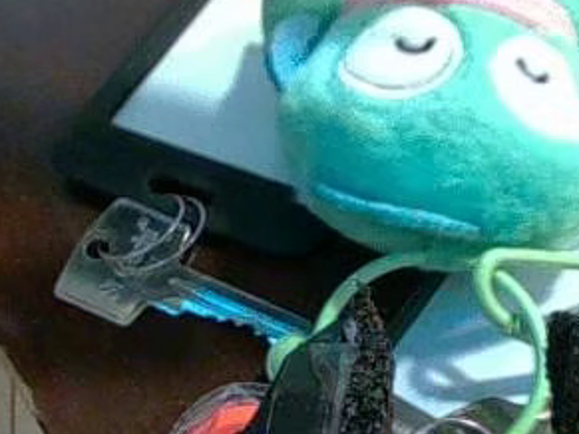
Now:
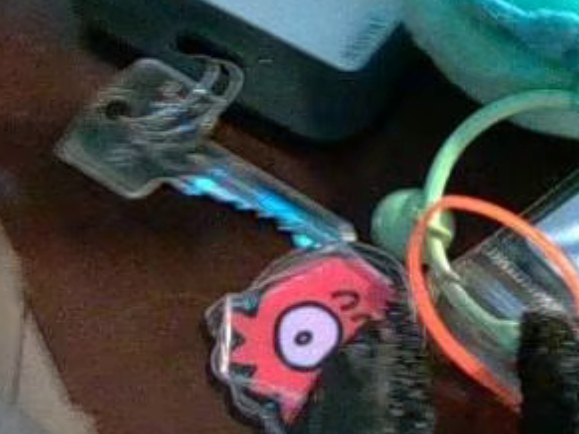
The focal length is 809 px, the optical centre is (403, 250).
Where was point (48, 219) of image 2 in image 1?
[53, 353]
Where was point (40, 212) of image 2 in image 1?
[45, 347]
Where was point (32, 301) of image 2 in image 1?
[48, 427]
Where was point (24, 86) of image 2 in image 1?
[17, 236]
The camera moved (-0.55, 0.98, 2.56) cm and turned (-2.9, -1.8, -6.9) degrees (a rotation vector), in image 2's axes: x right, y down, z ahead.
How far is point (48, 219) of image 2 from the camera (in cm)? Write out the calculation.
Same point in image 1: (53, 353)
Lens distortion: small
With the camera's turn undone = (53, 353) rotated by (2.9, 1.8, 6.9) degrees = (77, 270)
Shift in y = 270 - 219 = 51 px
Pixels from centre = 270 - 250 = 20 px
Depth = (focal length * move down - pixels from centre * move ahead) / shift = (809 * 0.98 - 20 * 2.56) / 51 = (792.82 - 51.2) / 51 = 741.62 / 51 = 14.5 cm
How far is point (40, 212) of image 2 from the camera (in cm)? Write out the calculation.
Same point in image 1: (45, 347)
Lens distortion: small
With the camera's turn undone = (45, 347) rotated by (2.9, 1.8, 6.9) degrees = (70, 263)
Shift in y = 263 - 212 = 51 px
Pixels from centre = 263 - 250 = 13 px
Depth = (focal length * move down - pixels from centre * move ahead) / shift = (809 * 0.98 - 13 * 2.56) / 51 = (792.82 - 33.28) / 51 = 759.54 / 51 = 14.9 cm
